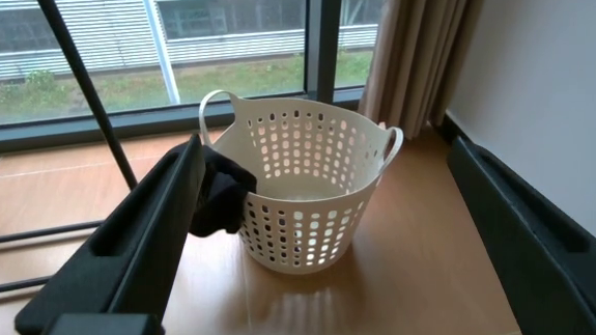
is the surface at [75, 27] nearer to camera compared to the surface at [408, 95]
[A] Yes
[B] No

A

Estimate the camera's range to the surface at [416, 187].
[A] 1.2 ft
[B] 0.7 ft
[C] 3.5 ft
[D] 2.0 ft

C

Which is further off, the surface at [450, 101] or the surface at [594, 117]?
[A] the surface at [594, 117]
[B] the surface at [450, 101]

B

